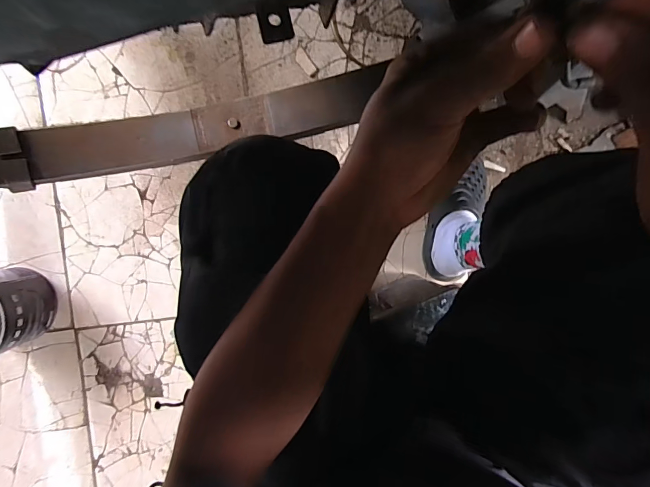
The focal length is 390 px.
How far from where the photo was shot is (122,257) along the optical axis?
2.476 ft

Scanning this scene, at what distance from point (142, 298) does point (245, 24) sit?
0.582m

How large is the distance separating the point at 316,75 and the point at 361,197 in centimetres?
62.4

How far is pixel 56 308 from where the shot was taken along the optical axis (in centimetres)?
72.9

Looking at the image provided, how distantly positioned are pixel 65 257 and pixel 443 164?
77.1 cm

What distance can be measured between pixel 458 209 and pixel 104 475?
0.851 meters

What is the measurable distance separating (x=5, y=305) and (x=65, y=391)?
243mm

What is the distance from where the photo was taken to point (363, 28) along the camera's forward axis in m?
0.779

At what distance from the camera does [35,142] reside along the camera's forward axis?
42.5cm

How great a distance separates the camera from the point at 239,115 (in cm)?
51.8

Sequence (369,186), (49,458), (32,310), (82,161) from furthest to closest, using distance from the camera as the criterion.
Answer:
(49,458) → (32,310) → (82,161) → (369,186)

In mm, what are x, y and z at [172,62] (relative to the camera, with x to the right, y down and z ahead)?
(-298, -353, 739)

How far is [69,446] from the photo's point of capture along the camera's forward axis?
737 mm

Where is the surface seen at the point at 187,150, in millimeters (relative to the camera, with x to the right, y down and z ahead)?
(-185, -125, 511)

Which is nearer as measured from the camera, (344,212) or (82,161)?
(344,212)

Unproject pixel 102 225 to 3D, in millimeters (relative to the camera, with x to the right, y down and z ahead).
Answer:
(-444, -36, 749)

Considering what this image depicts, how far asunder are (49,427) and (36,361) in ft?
0.432

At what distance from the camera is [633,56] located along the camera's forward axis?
0.519 feet

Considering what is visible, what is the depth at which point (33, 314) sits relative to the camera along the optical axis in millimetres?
657

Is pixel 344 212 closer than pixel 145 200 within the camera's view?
Yes

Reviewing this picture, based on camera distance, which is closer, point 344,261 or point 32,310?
point 344,261

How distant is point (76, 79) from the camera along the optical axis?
0.727 m

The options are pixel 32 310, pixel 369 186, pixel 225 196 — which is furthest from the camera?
pixel 32 310
